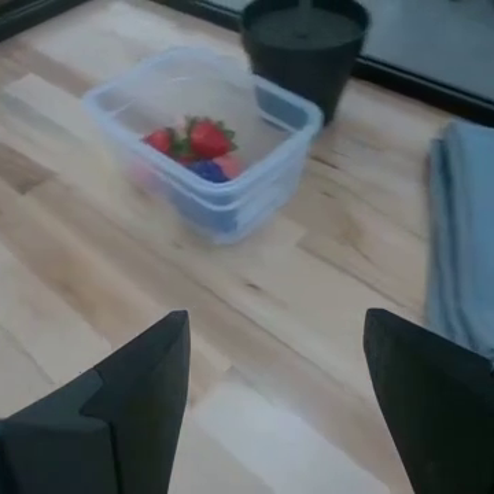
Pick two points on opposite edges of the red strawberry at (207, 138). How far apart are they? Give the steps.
True span ≈ 4.0 cm
Edge pixels: (187, 138), (231, 138)
Span in pixels = 231 − 187 = 44 px
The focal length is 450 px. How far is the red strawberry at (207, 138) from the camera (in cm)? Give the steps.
Distance from the camera = focal length × true span ÷ span in pixels = 450 × 4.0 ÷ 44 = 40.9 cm
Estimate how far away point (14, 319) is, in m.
0.337
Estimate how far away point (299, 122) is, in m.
0.356
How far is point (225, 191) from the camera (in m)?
0.292
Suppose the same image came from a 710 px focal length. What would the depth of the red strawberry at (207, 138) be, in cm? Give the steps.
Distance from the camera = focal length × true span ÷ span in pixels = 710 × 4.0 ÷ 44 = 64.5 cm
